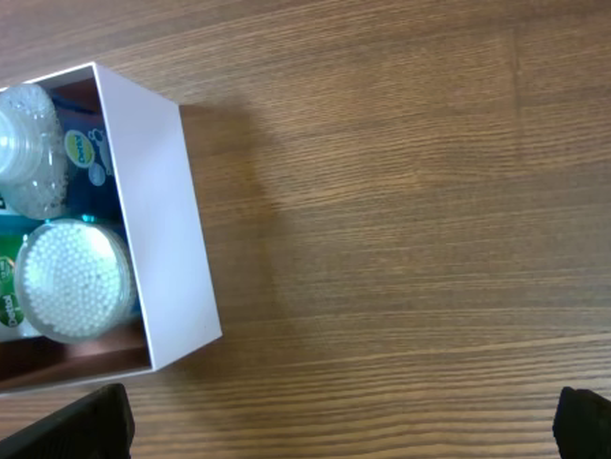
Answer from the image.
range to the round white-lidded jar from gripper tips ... 0.261m
